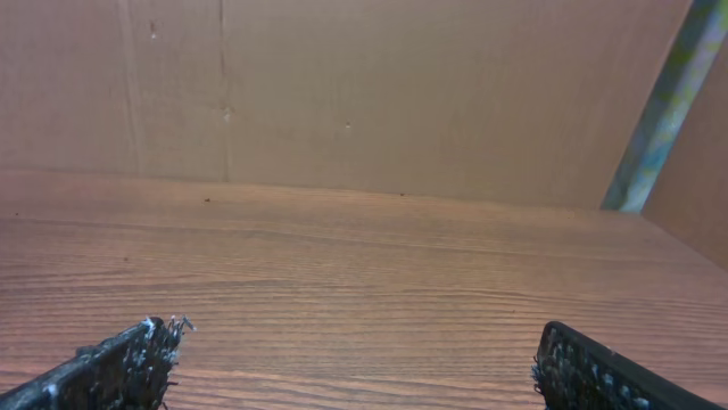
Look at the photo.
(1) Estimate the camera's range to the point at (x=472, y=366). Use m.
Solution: 0.322 m
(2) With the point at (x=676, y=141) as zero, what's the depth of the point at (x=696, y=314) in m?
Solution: -0.191 m
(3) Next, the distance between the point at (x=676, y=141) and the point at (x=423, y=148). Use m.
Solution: 0.417 m
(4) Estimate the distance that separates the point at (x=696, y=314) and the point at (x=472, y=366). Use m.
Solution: 0.296 m
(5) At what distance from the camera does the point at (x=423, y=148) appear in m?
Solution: 0.612 m
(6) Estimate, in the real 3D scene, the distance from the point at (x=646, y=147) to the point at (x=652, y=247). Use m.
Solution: 0.186 m
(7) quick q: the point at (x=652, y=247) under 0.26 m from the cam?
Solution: No
